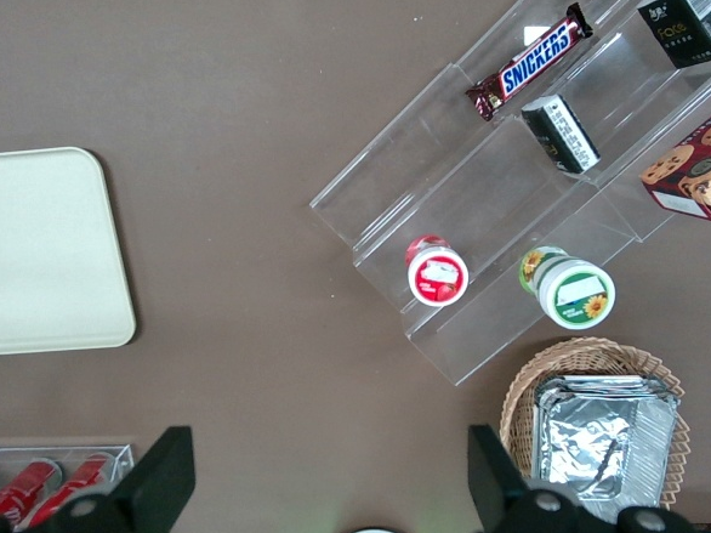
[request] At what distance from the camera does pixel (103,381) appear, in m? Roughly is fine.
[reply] Pixel (103,381) sits about 0.68 metres away.
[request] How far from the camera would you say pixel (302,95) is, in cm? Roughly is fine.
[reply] 56 centimetres or so.
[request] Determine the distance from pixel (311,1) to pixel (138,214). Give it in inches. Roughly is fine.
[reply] approx 13 inches
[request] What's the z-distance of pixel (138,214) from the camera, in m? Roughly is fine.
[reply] About 0.61 metres.
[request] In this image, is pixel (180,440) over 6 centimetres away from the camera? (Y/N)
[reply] Y
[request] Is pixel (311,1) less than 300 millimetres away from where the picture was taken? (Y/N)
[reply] N
